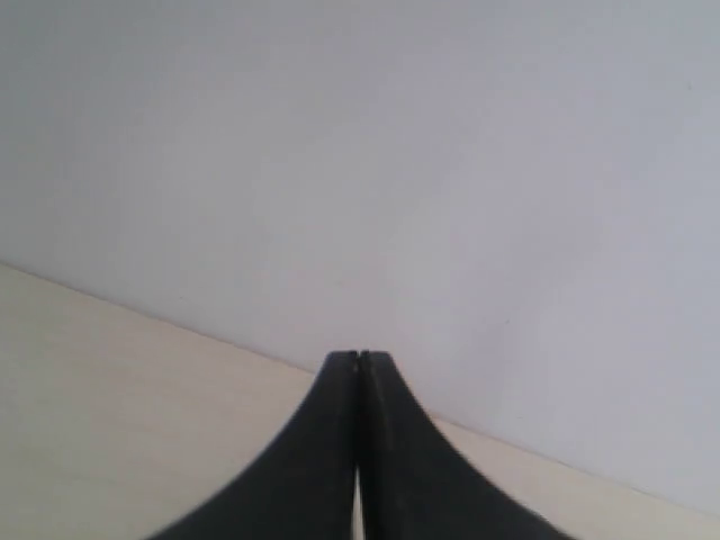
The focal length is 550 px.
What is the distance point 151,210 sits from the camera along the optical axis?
0.63m

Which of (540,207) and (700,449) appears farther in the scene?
(700,449)

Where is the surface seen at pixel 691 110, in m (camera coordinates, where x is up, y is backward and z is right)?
(0.156, -0.649, 0.387)

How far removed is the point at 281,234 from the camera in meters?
0.66

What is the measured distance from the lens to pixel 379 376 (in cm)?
10.2

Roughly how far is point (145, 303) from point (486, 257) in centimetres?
42.0

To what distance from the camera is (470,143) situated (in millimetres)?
640

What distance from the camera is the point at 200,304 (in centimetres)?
67.8

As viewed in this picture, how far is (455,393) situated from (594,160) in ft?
1.15

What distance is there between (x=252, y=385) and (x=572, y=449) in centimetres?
48.6

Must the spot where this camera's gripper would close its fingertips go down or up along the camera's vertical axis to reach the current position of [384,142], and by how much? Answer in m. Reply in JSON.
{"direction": "up", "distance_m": 0.149}

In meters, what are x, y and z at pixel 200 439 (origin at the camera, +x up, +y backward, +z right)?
(-0.176, -0.507, -0.143)

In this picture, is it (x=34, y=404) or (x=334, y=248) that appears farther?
(x=334, y=248)

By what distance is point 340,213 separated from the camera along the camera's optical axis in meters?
0.65

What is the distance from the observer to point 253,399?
1.990 feet

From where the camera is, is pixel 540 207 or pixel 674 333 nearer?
pixel 540 207

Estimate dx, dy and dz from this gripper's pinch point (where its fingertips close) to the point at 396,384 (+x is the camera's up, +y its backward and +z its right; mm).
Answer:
(7, 19, 5)

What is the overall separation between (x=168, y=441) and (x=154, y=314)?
0.742 feet

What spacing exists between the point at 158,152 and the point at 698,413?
816 millimetres

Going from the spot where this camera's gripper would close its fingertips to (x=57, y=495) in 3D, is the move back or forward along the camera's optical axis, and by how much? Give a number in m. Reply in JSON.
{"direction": "forward", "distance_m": 0.265}

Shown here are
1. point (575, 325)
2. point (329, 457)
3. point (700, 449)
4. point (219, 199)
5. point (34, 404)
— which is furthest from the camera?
point (700, 449)

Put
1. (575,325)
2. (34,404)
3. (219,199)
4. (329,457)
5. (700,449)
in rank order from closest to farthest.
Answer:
(329,457) < (34,404) < (219,199) < (575,325) < (700,449)

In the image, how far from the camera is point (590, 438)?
0.81m

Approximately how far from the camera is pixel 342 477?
0.07 meters

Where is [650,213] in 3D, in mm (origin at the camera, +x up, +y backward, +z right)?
(40, -691, 362)

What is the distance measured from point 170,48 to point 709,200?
656 mm

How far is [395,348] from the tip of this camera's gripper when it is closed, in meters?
0.62
